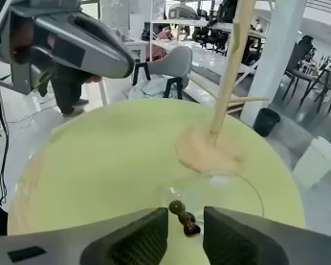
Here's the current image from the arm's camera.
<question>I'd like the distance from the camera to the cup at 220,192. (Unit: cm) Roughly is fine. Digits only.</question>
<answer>24</answer>
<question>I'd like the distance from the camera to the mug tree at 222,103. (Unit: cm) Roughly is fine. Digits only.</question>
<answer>24</answer>
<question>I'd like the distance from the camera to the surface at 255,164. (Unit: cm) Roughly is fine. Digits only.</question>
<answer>28</answer>
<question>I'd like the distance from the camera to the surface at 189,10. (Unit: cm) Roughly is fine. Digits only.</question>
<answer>172</answer>
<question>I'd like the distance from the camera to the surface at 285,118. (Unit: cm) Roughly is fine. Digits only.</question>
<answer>129</answer>
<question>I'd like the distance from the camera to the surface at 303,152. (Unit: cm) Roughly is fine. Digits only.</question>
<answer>116</answer>
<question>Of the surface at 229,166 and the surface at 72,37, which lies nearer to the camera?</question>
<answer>surface at 72,37</answer>
